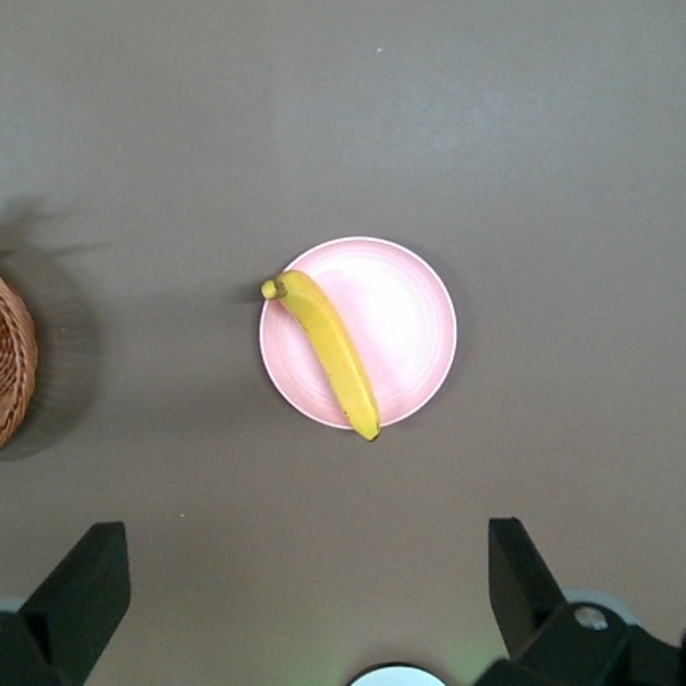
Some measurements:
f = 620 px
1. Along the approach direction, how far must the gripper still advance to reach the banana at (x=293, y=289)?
About 0.431 m
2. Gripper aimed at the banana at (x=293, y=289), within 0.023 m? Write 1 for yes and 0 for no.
0
